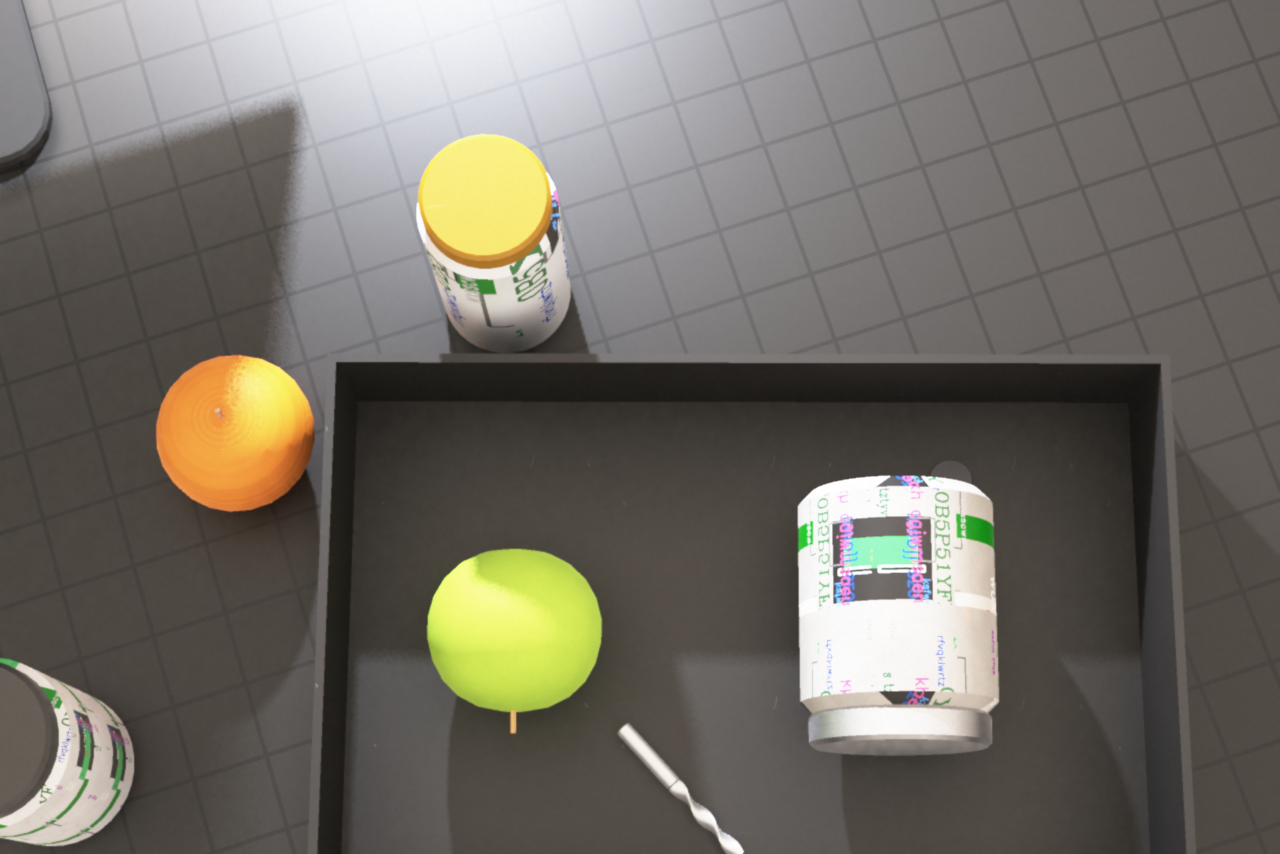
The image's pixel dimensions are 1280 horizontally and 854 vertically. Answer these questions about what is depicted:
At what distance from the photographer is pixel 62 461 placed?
107.0 cm

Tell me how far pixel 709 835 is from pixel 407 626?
0.17m

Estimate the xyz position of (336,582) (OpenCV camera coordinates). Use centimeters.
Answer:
(-13.8, 7.0, 100.5)

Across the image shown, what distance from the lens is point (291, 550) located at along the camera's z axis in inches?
41.68

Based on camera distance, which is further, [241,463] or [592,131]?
[592,131]

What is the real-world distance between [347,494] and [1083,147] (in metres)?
0.40

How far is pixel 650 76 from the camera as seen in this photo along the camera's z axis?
1114 mm

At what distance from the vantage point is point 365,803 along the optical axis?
3.370ft

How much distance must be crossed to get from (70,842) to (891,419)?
1.415ft

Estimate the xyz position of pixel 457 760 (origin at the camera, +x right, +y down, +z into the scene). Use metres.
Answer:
(-0.085, 0.155, 1.031)

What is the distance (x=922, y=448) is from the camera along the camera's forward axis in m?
1.06

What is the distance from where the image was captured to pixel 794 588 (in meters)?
1.05

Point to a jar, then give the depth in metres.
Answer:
[495,242], 0.942 metres

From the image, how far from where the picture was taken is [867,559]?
966mm

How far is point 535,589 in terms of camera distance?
97.4 centimetres

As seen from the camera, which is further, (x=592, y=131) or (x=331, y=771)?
(x=592, y=131)

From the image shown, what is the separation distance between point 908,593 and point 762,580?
0.355 feet
